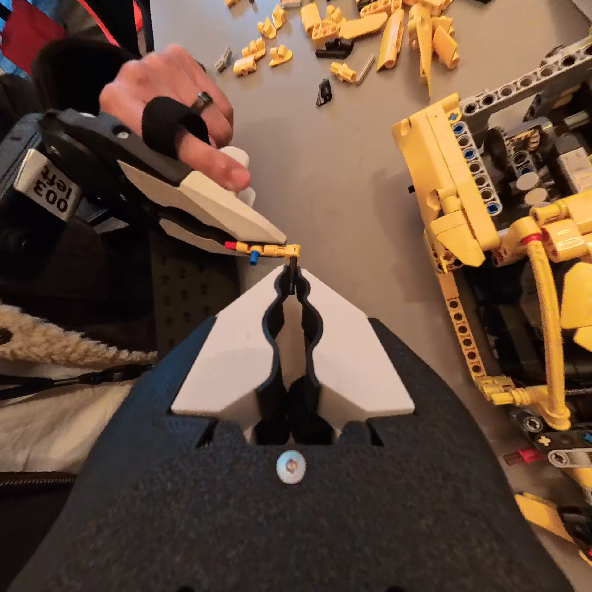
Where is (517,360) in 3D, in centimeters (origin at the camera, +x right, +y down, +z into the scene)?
(12.3, 3.6, 13.8)

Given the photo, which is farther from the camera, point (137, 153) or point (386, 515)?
point (137, 153)

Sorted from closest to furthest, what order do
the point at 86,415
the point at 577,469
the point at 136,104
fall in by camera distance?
the point at 577,469, the point at 136,104, the point at 86,415

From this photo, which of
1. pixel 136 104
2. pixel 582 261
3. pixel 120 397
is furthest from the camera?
pixel 120 397

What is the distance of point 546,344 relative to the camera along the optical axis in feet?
0.32

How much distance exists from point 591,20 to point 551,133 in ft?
0.28

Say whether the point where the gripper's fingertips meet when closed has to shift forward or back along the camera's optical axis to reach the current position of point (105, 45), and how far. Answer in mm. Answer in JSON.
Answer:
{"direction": "forward", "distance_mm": 41}

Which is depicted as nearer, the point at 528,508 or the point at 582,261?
the point at 582,261

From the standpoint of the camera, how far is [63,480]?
0.19 m

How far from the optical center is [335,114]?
0.21 m

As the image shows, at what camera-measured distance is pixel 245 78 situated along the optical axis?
0.854 feet

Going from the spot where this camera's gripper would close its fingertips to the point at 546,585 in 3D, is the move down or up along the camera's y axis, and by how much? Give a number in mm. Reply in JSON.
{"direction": "down", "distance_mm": 61}

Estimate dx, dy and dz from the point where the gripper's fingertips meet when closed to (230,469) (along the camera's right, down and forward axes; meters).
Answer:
(-0.012, 0.049, -0.103)

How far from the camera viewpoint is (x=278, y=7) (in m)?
0.24

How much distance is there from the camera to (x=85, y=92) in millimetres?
202

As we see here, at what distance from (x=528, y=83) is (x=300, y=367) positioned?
0.21m

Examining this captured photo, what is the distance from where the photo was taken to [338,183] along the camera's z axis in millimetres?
205

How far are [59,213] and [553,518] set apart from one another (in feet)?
1.13

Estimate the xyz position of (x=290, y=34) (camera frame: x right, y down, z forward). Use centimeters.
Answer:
(-0.5, -25.5, 24.2)

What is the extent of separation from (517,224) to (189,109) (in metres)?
0.17

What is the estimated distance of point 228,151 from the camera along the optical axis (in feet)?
0.54

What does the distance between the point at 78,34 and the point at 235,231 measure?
3308mm

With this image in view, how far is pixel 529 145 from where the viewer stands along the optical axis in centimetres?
14.0

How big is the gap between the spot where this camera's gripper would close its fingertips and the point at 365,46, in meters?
0.21

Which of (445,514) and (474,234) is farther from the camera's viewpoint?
(474,234)

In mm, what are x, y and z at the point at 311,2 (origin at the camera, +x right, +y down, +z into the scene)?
(15, -277, 234)

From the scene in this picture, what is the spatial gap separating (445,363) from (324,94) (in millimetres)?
233
